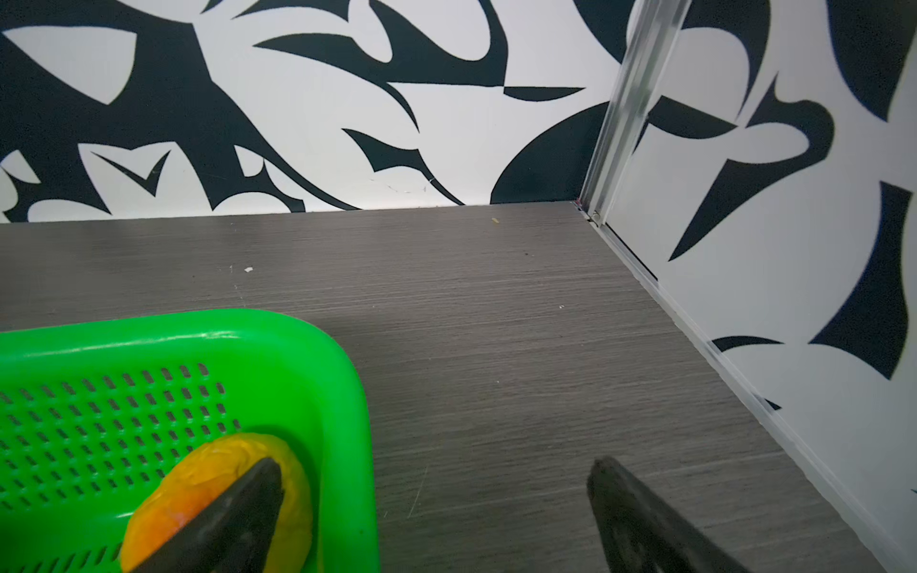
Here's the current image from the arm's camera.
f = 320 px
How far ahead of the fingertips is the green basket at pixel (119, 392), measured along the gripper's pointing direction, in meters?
Approx. 0.046 m

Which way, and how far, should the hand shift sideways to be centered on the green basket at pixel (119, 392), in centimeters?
14.7 cm left

